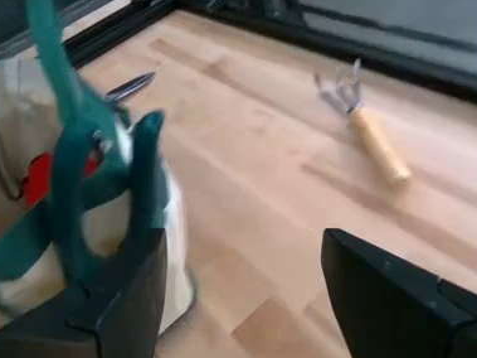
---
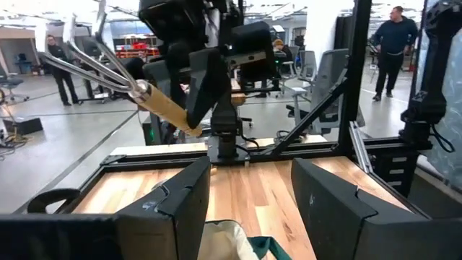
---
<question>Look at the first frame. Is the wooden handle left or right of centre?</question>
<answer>right</answer>
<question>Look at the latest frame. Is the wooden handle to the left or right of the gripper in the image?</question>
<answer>left</answer>
